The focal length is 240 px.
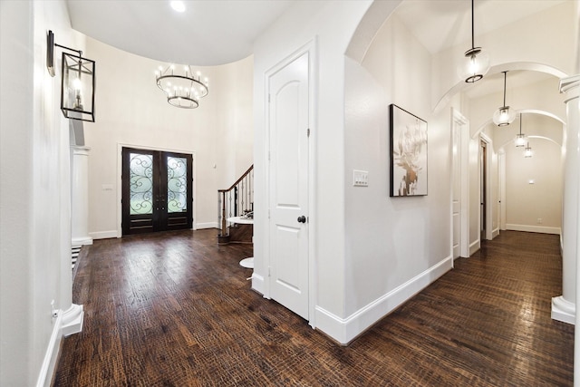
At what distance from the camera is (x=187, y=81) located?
7.11m

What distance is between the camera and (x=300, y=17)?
2287mm

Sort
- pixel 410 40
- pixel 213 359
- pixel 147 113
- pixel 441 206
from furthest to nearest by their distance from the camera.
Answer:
pixel 147 113
pixel 441 206
pixel 410 40
pixel 213 359

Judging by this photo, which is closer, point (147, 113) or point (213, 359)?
point (213, 359)

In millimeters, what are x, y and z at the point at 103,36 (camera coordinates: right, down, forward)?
(-2202, -1853, 2805)

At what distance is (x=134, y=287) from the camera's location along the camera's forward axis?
2.99 m

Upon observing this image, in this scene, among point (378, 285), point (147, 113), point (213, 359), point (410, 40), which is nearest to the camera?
point (213, 359)

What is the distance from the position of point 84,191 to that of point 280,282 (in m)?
5.53

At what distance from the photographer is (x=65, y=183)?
2.10 meters

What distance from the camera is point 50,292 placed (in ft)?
5.32

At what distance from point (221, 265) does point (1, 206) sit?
3125 millimetres

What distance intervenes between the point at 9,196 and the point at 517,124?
28.5 ft

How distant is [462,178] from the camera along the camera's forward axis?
4336 mm

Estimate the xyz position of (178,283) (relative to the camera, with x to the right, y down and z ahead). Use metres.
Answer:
(-1.47, 1.18, 3.12)

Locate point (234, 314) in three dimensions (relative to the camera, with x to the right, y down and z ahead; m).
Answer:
(-0.55, 1.19, 2.34)

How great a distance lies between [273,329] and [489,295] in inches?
103

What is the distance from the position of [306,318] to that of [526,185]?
29.8 ft

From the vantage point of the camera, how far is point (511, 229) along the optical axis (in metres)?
7.75

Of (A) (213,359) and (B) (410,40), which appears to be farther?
(B) (410,40)

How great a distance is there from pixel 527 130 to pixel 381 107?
20.4ft

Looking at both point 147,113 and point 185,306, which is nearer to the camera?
point 185,306

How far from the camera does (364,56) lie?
2.15 meters

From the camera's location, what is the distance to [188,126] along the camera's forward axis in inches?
294
